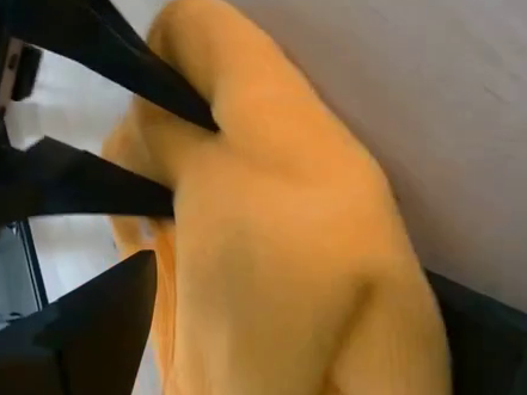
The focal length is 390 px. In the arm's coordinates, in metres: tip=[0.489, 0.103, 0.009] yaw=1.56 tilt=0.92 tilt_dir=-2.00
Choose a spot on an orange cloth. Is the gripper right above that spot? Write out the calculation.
Orange cloth: pixel (295, 250)
Spot straight below the gripper: (274, 268)
Offset right in the image ≈ 0.018 m
Offset up in the image ≈ 0.009 m
Image right, in the arm's axes = (cos(yaw), sin(yaw)) = (cos(1.56), sin(1.56)) = (0.011, 1.000)
Image up, in the arm's axes = (-sin(yaw), cos(yaw)) = (-1.000, 0.011)
Move = offset right * image right + offset up * image up = 0.018 * (0.011, 1.000) + 0.009 * (-1.000, 0.011) = (-0.009, 0.018) m
New position = tip + move = (0.489, 0.103) + (-0.009, 0.018) = (0.480, 0.121) m
Distance to move = sqrt((-0.009)^2 + 0.018^2) = 0.02012 m
Lined up (within 0.02 m)? 0.02012 >= 0.02, so no
